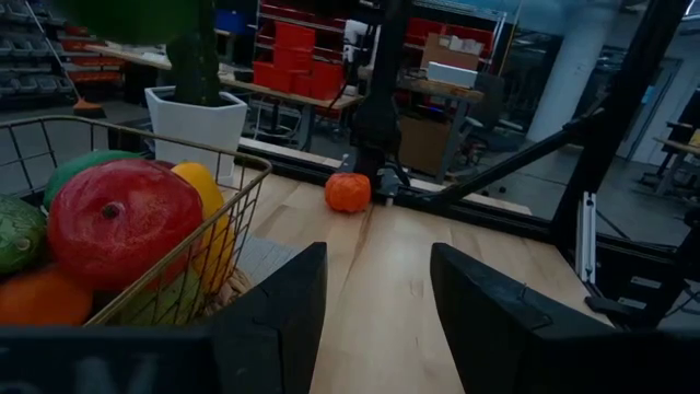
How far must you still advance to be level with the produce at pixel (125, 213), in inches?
3.5 inches

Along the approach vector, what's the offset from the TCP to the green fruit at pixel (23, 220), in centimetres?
10.7 centimetres

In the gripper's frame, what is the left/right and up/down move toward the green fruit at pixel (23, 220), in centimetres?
21.9 centimetres left, 3.3 centimetres down

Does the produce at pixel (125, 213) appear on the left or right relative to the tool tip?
left

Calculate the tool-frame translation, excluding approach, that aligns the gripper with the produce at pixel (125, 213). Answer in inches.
5.5 inches left, 0.8 inches down

